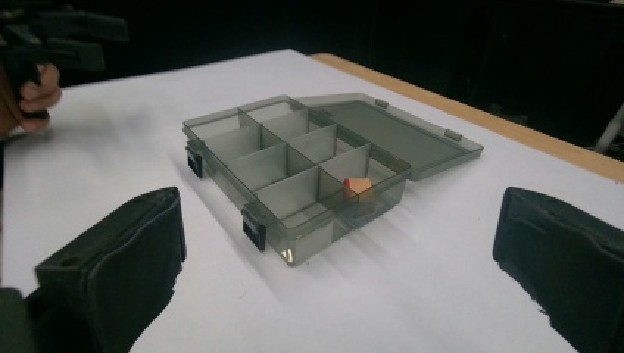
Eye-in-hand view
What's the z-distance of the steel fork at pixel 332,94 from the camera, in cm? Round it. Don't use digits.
No steel fork in view.
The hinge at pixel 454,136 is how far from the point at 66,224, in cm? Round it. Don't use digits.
Forty centimetres.
